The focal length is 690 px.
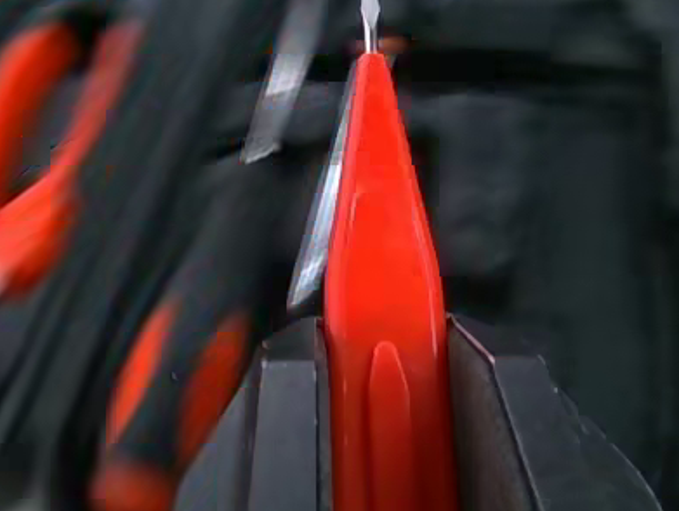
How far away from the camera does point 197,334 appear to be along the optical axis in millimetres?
145

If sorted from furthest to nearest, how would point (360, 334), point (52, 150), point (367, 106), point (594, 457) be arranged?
point (52, 150) > point (367, 106) > point (360, 334) > point (594, 457)

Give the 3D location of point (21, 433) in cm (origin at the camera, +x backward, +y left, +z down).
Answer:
(-14.1, 6.7, 3.8)

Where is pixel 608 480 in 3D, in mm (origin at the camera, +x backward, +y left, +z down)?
(-62, -25, 21)

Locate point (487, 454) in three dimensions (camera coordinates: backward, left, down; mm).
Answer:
(-71, -16, 21)

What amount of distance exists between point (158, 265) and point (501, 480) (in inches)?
4.39

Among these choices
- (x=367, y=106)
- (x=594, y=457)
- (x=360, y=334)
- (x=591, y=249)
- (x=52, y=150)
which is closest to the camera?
(x=594, y=457)

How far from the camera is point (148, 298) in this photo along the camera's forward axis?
0.155 m

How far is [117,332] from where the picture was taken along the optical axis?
0.150 metres

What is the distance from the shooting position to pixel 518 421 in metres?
0.068

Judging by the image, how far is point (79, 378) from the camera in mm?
142

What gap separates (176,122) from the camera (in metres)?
0.179

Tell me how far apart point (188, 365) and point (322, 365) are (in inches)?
2.63

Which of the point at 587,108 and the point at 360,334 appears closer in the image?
the point at 360,334

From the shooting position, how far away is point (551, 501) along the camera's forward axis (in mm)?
59

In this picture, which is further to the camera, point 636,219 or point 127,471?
point 636,219

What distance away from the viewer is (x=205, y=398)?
0.140 meters

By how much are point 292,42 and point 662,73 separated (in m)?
0.099

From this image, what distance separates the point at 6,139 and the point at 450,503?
0.546ft

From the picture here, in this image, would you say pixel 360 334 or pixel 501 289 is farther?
pixel 501 289

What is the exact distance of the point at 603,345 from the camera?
15.1 cm

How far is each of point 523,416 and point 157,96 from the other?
147mm

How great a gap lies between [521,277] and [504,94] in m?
0.061
